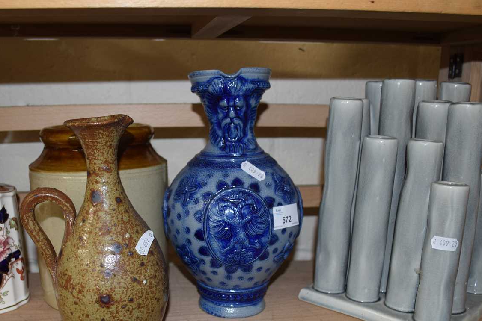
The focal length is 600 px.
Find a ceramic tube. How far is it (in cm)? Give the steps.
Pixel: (402, 133)
Endpoints: (385, 290), (400, 79)
Size in the image = sqrt((400 - 385)^2 + (290 - 79)^2) = 212 px
Physical size ≈ 26.6 cm
Distance = focal length * physical size / size in the image = 600 * 26.6 / 212 = 75.3 cm
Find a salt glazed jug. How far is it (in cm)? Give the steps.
Pixel: (232, 200)
Endpoints: (230, 75), (234, 317)
Size in the image = sqrt((234 - 230)^2 + (317 - 75)^2) = 242 px
Physical size ≈ 28.8 cm
Distance = focal length * physical size / size in the image = 600 * 28.8 / 242 = 71.4 cm
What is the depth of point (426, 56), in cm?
98.4
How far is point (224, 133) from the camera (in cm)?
71.9
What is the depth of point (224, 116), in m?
0.71
